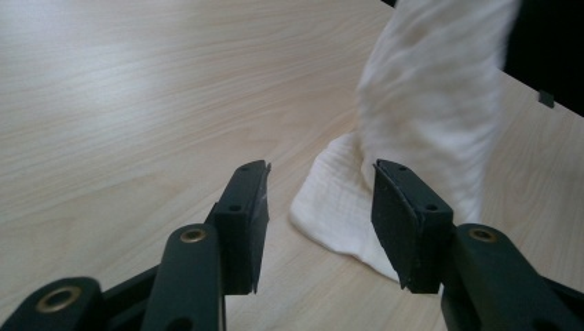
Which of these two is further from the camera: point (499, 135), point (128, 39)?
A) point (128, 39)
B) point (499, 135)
B)
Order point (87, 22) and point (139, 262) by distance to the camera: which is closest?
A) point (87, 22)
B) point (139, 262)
B)
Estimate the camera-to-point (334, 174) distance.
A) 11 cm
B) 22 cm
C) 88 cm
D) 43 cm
B)
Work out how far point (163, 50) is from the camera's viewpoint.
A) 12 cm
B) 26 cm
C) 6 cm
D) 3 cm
B)
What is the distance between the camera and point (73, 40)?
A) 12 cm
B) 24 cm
B)
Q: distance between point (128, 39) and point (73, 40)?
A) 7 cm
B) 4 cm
B)
